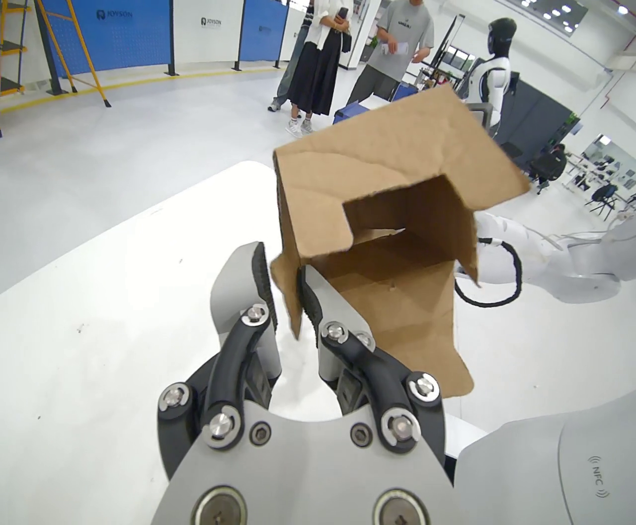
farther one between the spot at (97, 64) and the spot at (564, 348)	the spot at (97, 64)
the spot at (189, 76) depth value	294 cm
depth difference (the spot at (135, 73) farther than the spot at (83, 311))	217 cm
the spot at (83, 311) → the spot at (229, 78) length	421 cm
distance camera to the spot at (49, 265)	35 cm
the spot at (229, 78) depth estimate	333 cm
